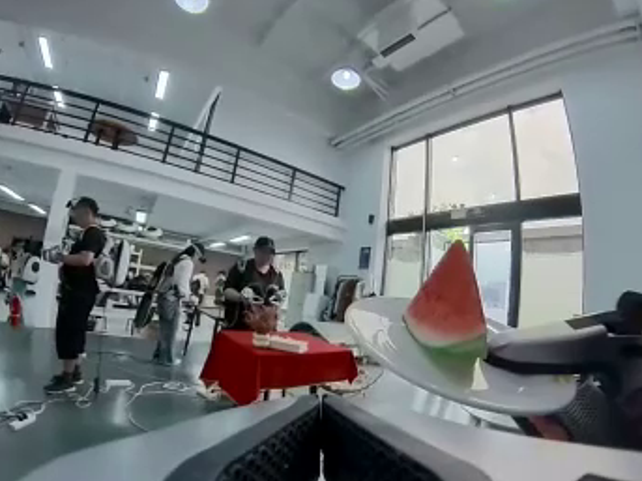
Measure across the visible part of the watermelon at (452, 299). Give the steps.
Physical span ~ 4.3 cm
Opposite edges: (412, 299), (480, 299)
Span in the image = 480 - 412 = 68 px
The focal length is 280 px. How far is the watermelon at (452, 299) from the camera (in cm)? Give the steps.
Distance = focal length * physical span / span in the image = 280 * 4.3 / 68 = 17.7 cm
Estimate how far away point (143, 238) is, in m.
4.056
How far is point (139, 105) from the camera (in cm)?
439.7
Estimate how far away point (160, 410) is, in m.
1.906
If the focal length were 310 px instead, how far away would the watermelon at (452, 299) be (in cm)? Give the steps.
Distance = focal length * physical span / span in the image = 310 * 4.3 / 68 = 19.6 cm
